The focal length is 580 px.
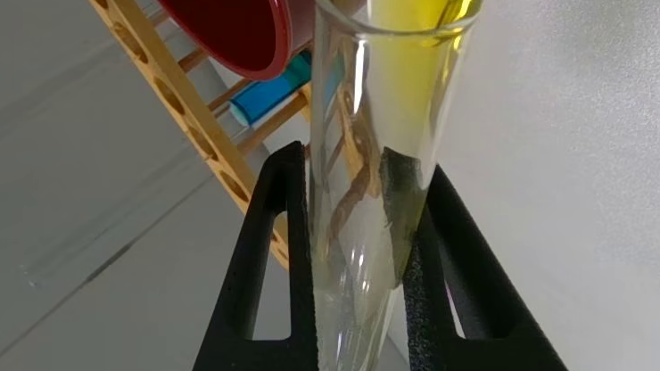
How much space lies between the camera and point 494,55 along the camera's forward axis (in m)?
0.23

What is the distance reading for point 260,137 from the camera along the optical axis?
1.104 feet

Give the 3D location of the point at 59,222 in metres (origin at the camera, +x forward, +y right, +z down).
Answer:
(0.466, -0.225, 0.031)

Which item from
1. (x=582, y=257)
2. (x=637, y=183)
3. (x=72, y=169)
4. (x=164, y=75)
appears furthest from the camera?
(x=72, y=169)

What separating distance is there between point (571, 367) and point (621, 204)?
179 millimetres

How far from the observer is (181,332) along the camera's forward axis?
553 mm

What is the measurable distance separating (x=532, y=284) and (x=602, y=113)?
0.15 m

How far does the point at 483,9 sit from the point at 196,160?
355mm

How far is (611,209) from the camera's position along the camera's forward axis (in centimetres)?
23.7

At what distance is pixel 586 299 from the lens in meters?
0.30

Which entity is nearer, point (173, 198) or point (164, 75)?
point (164, 75)

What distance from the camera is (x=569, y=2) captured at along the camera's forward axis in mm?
184

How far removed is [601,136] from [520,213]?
0.272 ft

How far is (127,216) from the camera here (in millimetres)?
496

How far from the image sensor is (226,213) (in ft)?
1.81

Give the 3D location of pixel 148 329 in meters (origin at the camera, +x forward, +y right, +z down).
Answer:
(0.534, -0.171, 0.135)

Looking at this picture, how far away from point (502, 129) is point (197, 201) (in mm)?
342

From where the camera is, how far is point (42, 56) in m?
0.42

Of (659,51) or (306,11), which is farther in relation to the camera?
(659,51)

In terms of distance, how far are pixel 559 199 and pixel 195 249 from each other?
1.207 ft

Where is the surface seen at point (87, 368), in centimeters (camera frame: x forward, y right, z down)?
(51.0, -21.9, 16.6)

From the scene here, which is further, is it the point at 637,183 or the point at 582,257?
the point at 582,257

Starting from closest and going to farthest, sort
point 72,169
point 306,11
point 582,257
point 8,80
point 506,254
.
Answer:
point 306,11 < point 582,257 < point 506,254 < point 8,80 < point 72,169
